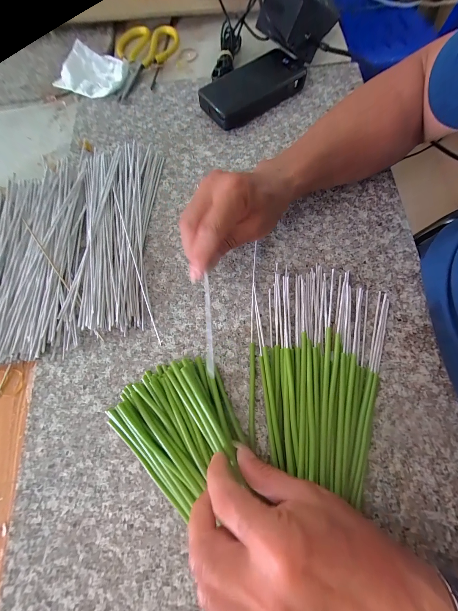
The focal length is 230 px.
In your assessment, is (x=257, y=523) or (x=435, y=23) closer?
(x=257, y=523)

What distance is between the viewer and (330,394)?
0.234 meters

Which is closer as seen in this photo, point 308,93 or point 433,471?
point 433,471

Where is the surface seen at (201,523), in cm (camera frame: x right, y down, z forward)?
(-1.8, 14.5, 15.5)

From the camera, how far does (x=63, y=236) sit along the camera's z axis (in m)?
0.286

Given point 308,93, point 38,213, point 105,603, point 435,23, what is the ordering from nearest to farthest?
point 105,603 < point 38,213 < point 308,93 < point 435,23

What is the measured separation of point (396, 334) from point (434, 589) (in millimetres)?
191

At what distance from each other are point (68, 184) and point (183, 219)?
223 millimetres

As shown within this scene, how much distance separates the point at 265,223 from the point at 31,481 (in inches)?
13.59

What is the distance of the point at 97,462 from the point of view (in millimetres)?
233

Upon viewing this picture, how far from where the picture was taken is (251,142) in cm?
33.9

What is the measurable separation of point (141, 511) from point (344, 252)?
0.350 m

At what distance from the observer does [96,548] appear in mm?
213

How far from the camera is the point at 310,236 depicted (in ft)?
0.958

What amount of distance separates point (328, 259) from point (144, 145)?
31.2 centimetres

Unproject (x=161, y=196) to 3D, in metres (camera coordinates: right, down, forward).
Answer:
(-0.092, -0.150, 0.319)

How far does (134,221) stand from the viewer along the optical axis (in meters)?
0.294

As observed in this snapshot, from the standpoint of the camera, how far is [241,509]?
14.4 cm

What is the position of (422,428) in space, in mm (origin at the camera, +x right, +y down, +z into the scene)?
(192, 122, 230)

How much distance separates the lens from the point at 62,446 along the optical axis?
23.8 cm

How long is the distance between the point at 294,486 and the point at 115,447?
0.577 ft

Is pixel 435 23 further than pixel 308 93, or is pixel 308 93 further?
pixel 435 23

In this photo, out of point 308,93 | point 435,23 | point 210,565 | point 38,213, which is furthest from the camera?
point 435,23
